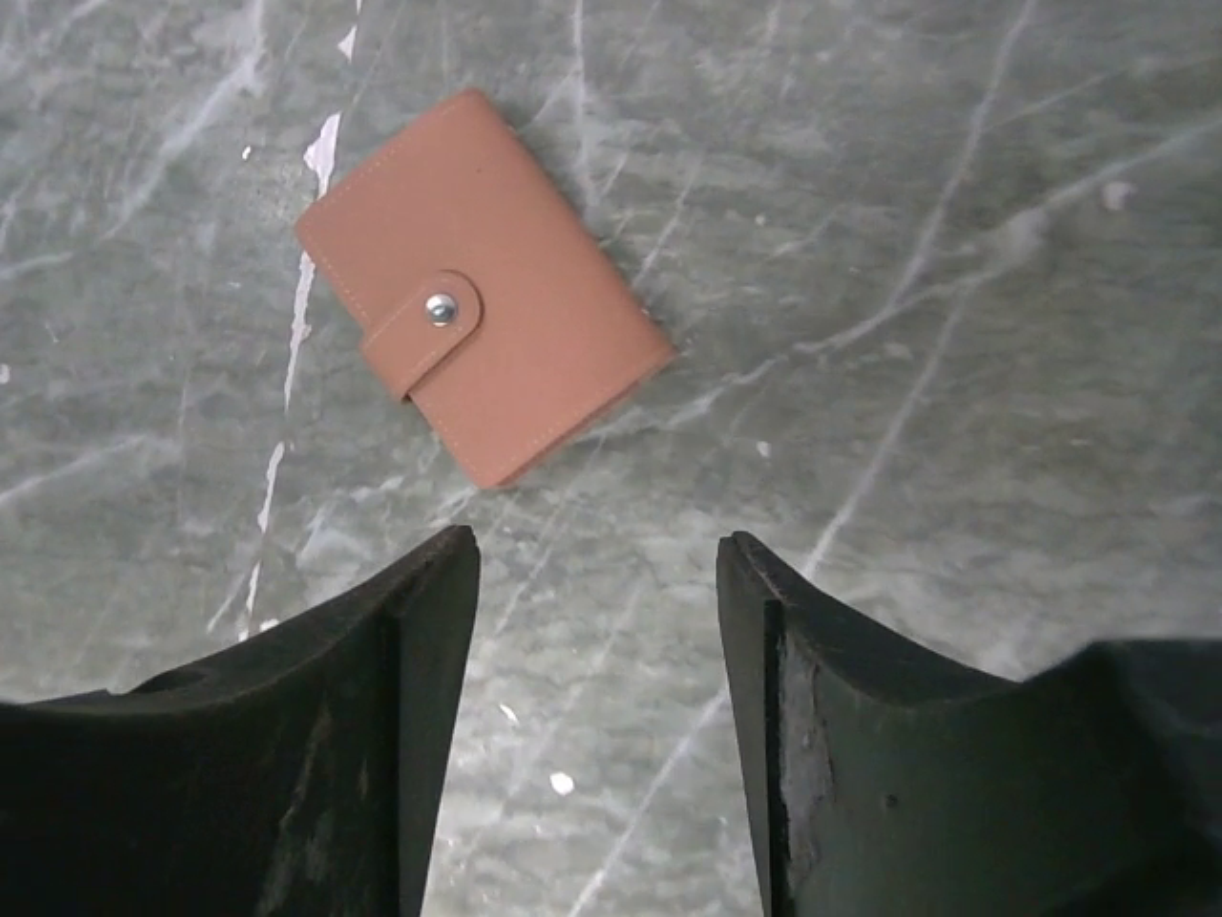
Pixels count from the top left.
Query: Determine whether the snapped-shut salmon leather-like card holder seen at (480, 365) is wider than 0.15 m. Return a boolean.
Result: False
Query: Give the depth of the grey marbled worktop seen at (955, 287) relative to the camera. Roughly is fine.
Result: Approximately 0.24 m.
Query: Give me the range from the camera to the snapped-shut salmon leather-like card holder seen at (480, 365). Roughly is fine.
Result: Its depth is about 0.23 m.
